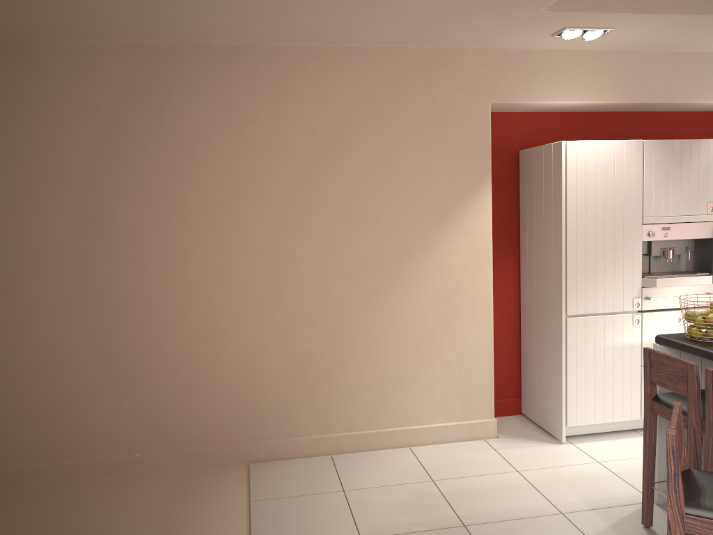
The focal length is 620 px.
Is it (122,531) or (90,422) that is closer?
(122,531)

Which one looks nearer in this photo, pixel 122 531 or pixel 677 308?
pixel 122 531

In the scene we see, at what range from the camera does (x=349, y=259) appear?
456 centimetres

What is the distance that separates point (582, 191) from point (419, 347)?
1.67 m

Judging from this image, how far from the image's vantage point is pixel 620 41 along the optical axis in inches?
181

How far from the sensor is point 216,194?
4354 millimetres

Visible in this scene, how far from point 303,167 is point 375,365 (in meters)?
1.57

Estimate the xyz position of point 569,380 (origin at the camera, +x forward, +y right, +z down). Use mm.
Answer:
(4632, 1596, 876)

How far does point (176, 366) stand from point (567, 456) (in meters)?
2.88

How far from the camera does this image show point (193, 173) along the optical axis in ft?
14.2

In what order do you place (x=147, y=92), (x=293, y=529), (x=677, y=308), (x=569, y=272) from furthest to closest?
1. (x=677, y=308)
2. (x=569, y=272)
3. (x=147, y=92)
4. (x=293, y=529)

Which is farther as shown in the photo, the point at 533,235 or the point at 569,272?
the point at 533,235

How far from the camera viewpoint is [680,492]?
2143mm

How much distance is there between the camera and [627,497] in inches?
150

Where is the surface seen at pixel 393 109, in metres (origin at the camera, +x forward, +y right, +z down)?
(4.53, 0.27, -1.13)

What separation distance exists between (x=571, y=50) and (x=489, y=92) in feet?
2.42

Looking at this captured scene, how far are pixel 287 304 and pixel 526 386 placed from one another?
220cm

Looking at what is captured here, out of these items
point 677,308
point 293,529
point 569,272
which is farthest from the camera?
point 677,308

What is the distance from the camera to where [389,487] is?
405 centimetres

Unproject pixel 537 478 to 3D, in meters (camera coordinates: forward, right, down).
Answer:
(4.11, 1.20, 1.43)

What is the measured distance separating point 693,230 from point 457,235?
180 cm

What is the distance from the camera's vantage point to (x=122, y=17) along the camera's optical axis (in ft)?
12.0

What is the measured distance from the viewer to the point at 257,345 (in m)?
4.49
